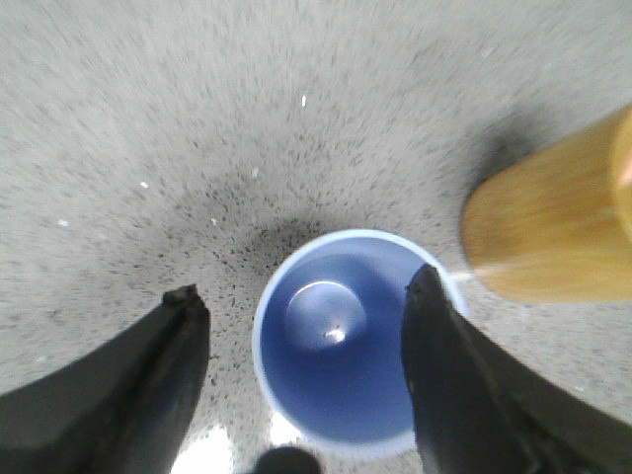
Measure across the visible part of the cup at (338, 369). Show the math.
True size ≈ 7.7 cm
Endpoints: (309, 444), (391, 234)
Size in the image = sqrt((391 - 309)^2 + (444 - 234)^2) = 225 px
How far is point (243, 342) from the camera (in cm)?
26.6
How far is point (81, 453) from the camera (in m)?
0.061
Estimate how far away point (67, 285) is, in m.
0.261
